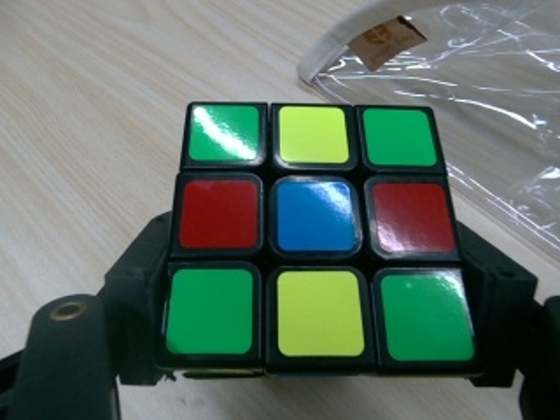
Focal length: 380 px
Query: How far does the small brown tag seen at (384, 41) lie from the point of view of this shot in millimetres? Digits only.
Result: 163
Query: Tell me how far into the scene pixel (471, 67) sits, measured from the camera. Answer in millimetres. Digits only.
Result: 189
Query: Can you tell me which is farther away, pixel (69, 172) or the colour-tiled puzzle cube seen at (315, 231)?
Result: pixel (69, 172)
